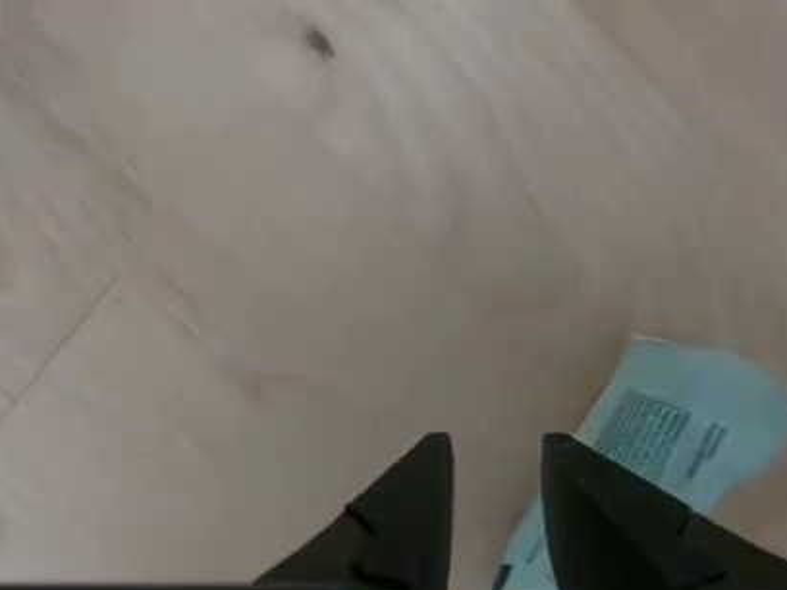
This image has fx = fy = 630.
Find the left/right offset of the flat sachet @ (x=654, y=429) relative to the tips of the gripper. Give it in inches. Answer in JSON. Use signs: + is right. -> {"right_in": 1.2}
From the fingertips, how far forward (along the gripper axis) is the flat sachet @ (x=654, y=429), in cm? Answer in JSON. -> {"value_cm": 0.9}
